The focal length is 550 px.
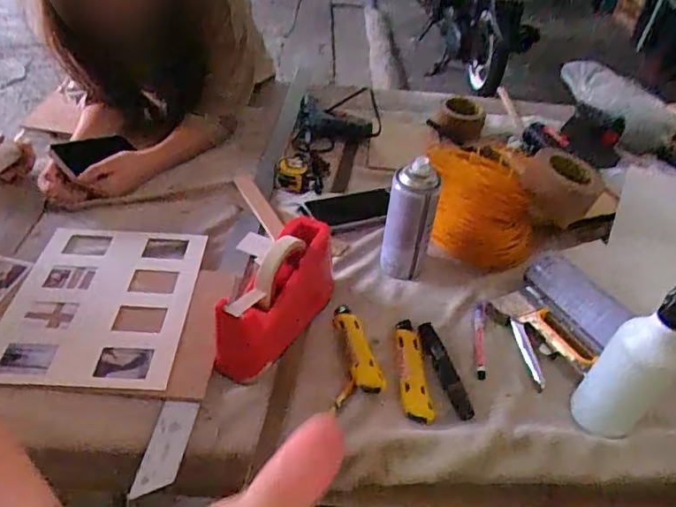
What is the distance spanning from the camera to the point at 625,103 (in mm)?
1089

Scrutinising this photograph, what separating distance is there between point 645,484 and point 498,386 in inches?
7.00

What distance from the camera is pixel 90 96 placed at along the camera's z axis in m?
1.004

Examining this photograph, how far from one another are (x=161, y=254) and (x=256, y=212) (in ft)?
0.543

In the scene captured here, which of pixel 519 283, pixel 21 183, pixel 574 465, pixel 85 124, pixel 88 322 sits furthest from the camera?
pixel 85 124

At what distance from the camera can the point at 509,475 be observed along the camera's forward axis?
0.590 meters

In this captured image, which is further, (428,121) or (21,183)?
(428,121)

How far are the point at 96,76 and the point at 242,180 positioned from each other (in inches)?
12.65

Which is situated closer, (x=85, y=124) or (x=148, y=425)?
(x=148, y=425)

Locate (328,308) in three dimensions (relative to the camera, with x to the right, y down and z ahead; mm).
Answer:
(-13, 76, 750)

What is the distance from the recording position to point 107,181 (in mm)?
837

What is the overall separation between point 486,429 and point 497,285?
23.7cm

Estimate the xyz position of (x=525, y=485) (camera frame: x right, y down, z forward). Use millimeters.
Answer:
(204, 253, 597)

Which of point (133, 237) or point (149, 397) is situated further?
point (133, 237)

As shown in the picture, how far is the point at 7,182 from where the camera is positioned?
2.917 ft

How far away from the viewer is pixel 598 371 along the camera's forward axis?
0.595 m

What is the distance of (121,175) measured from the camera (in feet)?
2.805

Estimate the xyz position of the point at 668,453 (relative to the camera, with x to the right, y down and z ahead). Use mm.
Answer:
(369, 224, 613)

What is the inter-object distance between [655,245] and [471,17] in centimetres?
205.5

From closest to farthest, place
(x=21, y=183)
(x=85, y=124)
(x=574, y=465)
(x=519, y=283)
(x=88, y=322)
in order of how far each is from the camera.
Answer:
(x=574, y=465) → (x=88, y=322) → (x=519, y=283) → (x=21, y=183) → (x=85, y=124)

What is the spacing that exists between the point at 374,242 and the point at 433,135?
352 mm

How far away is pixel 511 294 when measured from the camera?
0.770 metres

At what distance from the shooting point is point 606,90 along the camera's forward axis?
43.90 inches
